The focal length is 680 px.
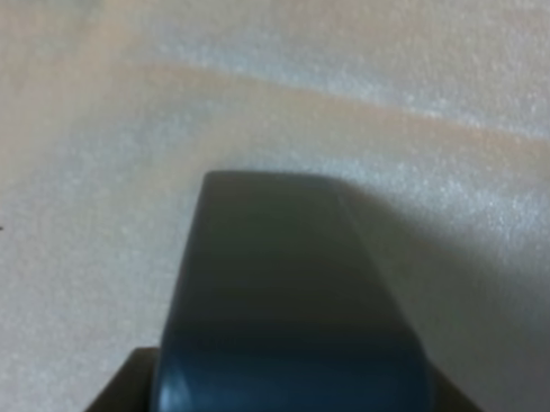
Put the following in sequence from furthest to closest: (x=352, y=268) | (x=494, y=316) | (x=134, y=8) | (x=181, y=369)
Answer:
(x=494, y=316) > (x=134, y=8) > (x=352, y=268) > (x=181, y=369)

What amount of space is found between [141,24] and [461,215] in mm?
93

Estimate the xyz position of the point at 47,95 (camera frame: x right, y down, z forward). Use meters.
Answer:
(-0.056, -0.027, 0.169)

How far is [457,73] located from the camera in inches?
6.62

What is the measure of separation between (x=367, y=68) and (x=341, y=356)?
0.098m

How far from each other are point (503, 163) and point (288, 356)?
0.110 metres

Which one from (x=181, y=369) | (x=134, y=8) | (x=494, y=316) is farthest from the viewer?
(x=494, y=316)

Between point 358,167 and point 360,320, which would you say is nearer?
point 360,320

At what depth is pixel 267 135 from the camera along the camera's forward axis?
0.172m

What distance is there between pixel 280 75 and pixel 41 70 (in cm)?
5.9

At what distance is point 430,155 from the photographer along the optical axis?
17.4 cm

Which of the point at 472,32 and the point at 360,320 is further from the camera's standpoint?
the point at 472,32

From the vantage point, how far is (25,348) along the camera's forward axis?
0.623 feet

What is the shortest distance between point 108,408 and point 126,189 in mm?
93

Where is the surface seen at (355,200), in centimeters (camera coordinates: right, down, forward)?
(2.1, -0.1, 17.7)

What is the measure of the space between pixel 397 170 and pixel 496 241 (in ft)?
0.107

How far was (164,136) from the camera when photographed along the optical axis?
0.172 metres

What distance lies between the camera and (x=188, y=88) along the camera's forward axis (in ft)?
0.554

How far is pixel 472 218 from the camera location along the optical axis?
0.588 feet

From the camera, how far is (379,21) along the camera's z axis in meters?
0.165

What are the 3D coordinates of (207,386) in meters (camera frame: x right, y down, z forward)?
(-0.008, 0.022, 0.082)

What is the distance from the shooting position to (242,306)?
0.307ft

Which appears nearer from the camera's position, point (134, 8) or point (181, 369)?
point (181, 369)
